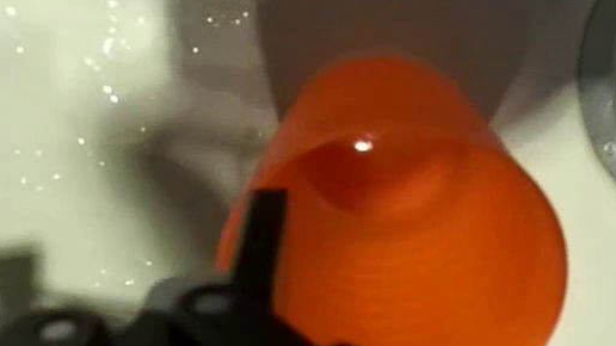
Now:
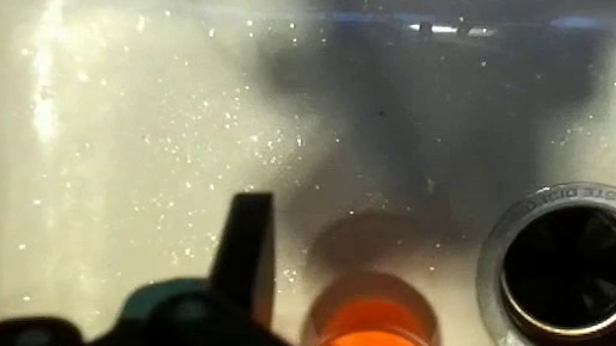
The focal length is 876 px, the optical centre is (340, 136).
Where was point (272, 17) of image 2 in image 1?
out of view
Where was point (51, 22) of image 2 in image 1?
out of view
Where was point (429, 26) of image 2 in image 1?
out of view
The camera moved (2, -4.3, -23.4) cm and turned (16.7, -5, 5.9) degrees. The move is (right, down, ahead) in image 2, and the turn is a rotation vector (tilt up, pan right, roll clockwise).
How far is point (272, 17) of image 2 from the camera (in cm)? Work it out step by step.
Same point in image 1: out of view, so can't triangulate
Estimated depth ≈ 46.9 cm
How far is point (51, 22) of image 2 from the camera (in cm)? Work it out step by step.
Same point in image 1: out of view, so can't triangulate
Estimated depth ≈ 47.4 cm
